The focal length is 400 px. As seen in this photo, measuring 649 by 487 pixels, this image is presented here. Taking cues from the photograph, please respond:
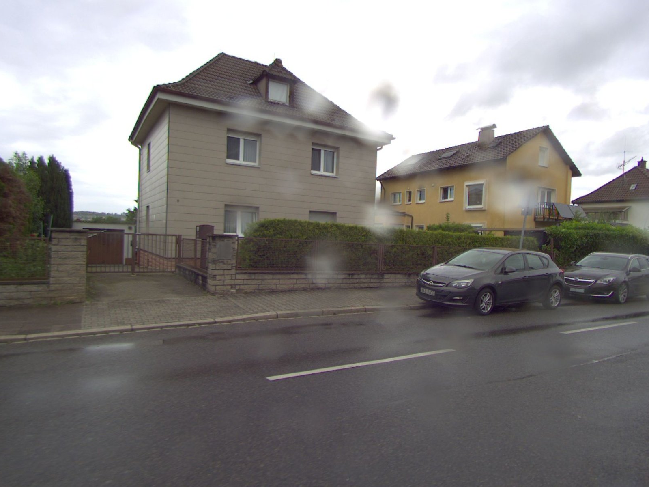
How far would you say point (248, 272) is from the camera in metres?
10.1

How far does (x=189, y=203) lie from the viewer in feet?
49.0

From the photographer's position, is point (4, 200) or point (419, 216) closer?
point (4, 200)

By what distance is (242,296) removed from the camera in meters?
9.40

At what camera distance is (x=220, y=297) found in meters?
9.21

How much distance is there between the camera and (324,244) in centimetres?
1185

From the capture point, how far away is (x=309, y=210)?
58.9 feet

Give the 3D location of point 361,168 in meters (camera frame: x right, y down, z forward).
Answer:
(1.75, -3.41, 19.06)

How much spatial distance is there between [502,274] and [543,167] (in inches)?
892

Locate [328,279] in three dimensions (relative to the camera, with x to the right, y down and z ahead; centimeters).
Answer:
(12, 98, 1131)

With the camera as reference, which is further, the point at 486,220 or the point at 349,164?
the point at 486,220

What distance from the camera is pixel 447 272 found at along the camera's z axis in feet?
31.0

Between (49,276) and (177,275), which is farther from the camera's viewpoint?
(177,275)

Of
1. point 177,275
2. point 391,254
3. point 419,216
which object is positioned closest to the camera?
point 177,275

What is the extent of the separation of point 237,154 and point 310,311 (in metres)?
9.50

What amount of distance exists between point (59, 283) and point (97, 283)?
2.43 metres

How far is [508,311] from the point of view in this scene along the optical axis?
31.4 ft

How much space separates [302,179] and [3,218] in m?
10.9

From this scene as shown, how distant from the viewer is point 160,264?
1534cm

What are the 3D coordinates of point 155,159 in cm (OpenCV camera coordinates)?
(-706, -336, 1650)

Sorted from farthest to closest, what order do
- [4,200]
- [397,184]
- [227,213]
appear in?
[397,184] → [227,213] → [4,200]

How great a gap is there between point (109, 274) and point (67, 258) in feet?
14.4

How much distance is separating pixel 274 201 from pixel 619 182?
41.2m
